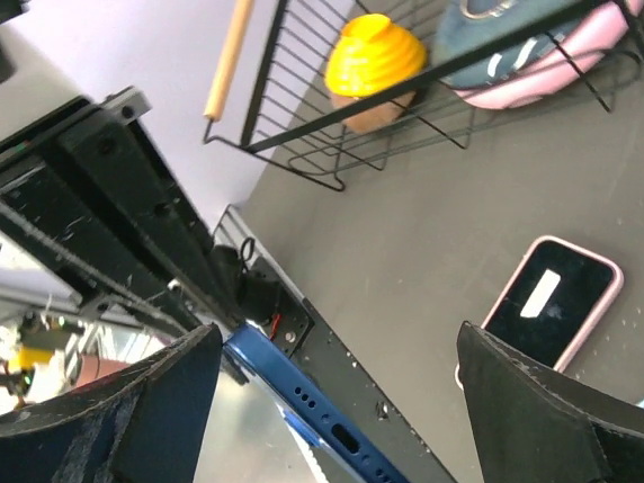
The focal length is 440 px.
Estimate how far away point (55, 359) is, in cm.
131.3
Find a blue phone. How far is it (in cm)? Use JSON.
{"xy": [312, 416], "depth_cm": 13.8}
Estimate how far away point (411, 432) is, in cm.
42.1
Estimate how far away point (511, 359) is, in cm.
11.0
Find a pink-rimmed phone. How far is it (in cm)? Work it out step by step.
Position in the image: (562, 286)
Edge pixels: (514, 274), (596, 325)
Size in the image = sqrt((596 - 514)^2 + (325 - 274)^2) = 97 px
Real size: about 7.7 cm
Depth = focal length * real size / size in the image = 440 * 7.7 / 97 = 34.9 cm
